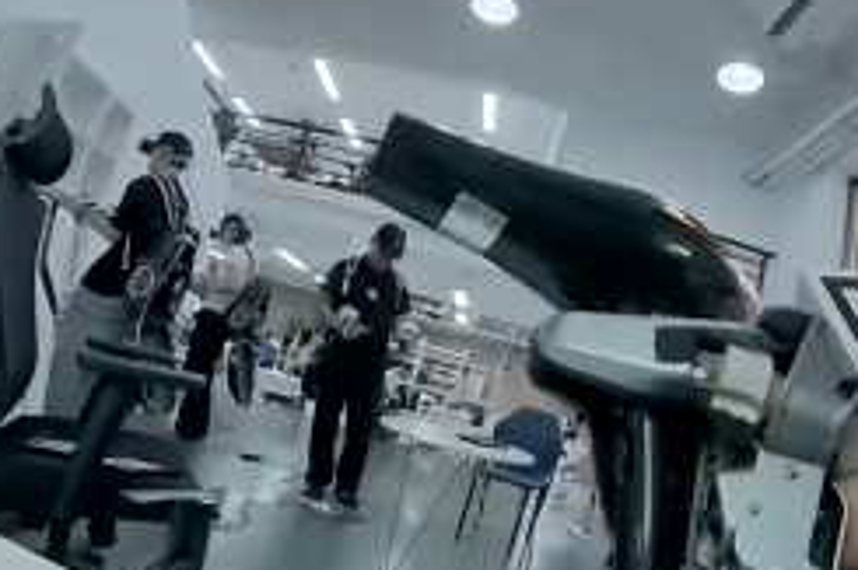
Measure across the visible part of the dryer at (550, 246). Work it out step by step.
Actual size ≈ 6.1 cm
Endpoints: (536, 291), (573, 174)
Size in pixels = √((573 − 536)² + (291 − 174)²) = 123 px
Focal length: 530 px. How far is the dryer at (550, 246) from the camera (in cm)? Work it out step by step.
Distance = focal length × actual size ÷ size in pixels = 530 × 6.1 ÷ 123 = 26.3 cm
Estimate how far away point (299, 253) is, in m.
6.084
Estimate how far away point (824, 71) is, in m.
4.400
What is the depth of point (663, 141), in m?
5.935
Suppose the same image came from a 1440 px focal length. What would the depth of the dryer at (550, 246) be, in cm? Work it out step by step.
Distance = focal length × actual size ÷ size in pixels = 1440 × 6.1 ÷ 123 = 71.4 cm
